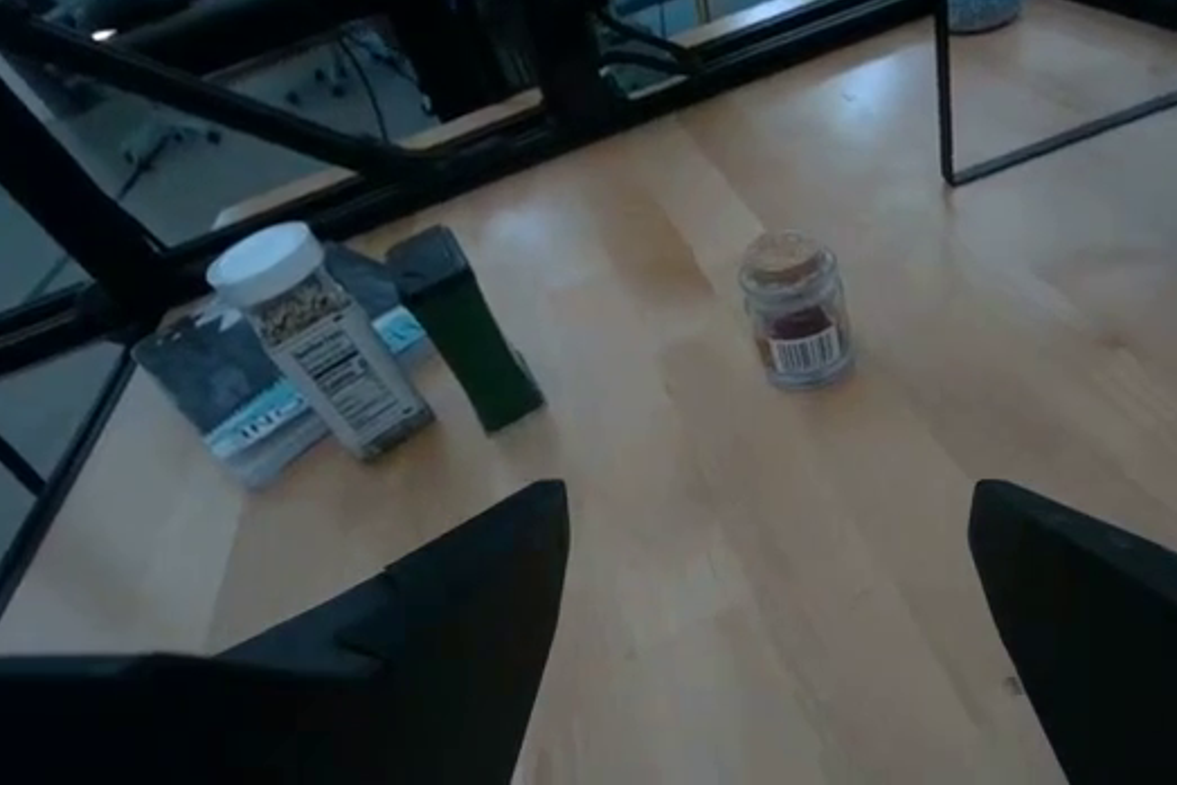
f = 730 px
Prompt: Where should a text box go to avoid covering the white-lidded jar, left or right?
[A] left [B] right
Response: B

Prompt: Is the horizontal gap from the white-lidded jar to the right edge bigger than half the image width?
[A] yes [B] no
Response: A

